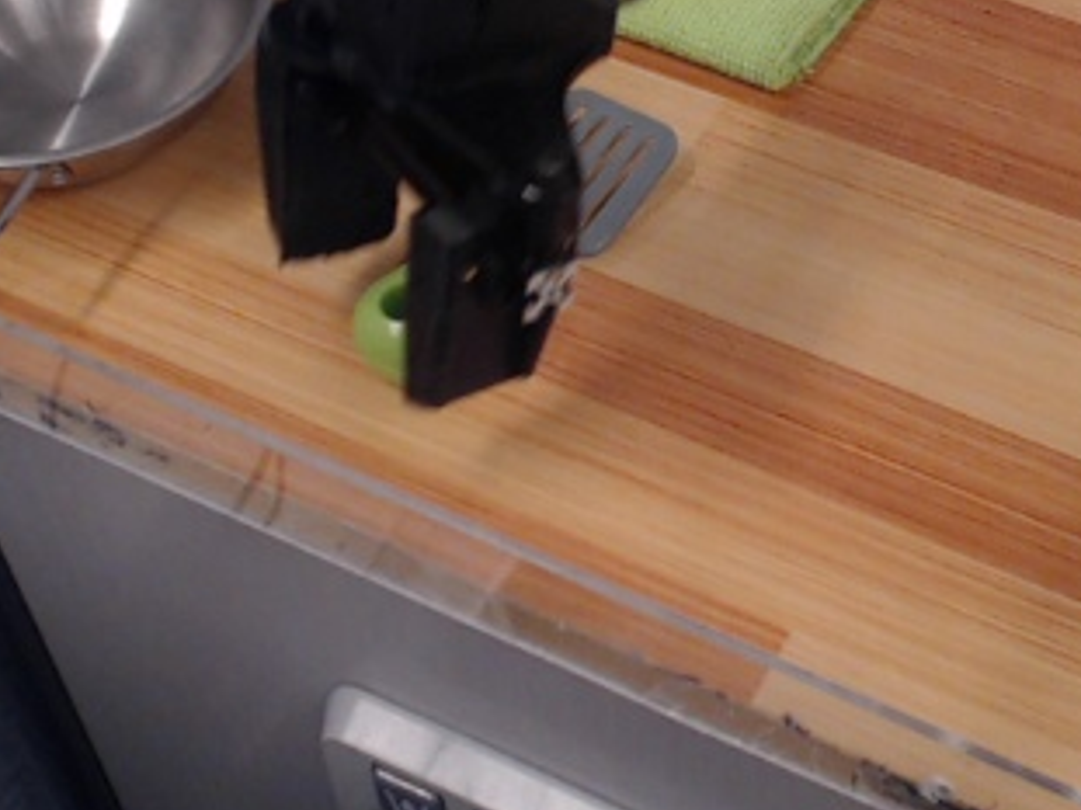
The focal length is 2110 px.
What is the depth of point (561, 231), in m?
0.387
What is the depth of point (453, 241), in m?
0.373
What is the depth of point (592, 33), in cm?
40.2
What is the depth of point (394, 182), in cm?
44.6
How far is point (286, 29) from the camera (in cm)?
42.0
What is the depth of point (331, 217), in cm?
44.0
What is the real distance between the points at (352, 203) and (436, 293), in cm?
6.8
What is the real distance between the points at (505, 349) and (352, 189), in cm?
5.7
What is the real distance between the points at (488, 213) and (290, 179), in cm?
7.0
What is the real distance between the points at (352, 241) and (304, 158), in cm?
2.7
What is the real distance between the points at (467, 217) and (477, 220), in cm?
0.2
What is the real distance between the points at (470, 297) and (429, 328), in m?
0.013
